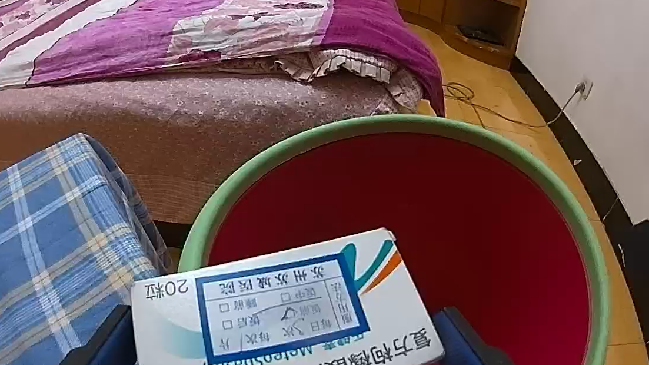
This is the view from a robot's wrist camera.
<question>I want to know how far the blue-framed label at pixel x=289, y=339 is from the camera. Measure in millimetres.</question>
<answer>Its depth is about 98 millimetres.</answer>
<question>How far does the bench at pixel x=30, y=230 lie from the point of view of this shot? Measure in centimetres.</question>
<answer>The camera is 22.3 centimetres from the bench at pixel x=30, y=230.</answer>
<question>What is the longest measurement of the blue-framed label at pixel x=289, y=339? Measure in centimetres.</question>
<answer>Around 4.8 centimetres, longest side.</answer>
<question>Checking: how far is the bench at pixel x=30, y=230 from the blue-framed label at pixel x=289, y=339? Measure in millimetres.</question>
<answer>Looks like 234 millimetres.</answer>
